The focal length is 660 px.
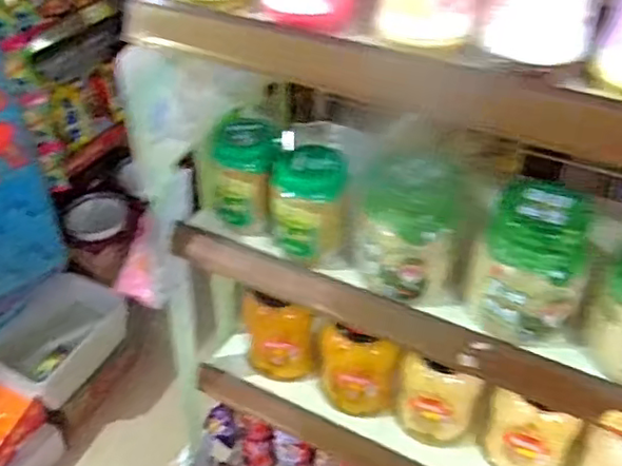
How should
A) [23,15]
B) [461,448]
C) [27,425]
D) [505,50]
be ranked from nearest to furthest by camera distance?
1. [505,50]
2. [461,448]
3. [23,15]
4. [27,425]

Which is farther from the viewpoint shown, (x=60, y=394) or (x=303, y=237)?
(x=60, y=394)

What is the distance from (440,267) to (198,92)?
0.332 metres

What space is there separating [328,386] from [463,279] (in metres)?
0.311

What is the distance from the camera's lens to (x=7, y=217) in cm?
141.9

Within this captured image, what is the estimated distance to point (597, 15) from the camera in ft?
1.503

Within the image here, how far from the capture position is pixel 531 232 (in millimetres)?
551

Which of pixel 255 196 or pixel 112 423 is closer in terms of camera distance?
pixel 255 196

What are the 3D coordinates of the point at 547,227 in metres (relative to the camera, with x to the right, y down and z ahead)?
(0.199, -0.005, 0.551)

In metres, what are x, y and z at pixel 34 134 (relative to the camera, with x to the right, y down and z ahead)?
(-0.561, -0.200, 1.330)

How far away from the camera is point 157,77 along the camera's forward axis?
2.098ft

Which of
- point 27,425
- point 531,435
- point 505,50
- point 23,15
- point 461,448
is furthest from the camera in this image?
point 27,425

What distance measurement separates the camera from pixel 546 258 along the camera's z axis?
582mm

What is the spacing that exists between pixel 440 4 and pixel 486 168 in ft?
1.264

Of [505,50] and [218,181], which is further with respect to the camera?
[218,181]

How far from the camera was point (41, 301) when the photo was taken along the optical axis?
1614mm

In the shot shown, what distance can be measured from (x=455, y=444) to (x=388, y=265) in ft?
1.082

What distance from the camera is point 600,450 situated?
72.6 centimetres

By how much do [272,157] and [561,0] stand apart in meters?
0.323

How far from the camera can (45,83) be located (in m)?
1.524

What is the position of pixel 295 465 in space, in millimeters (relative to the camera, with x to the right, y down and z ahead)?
(-23, 357, 1008)

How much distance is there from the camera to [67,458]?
1.596m

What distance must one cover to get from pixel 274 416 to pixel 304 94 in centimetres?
46.3
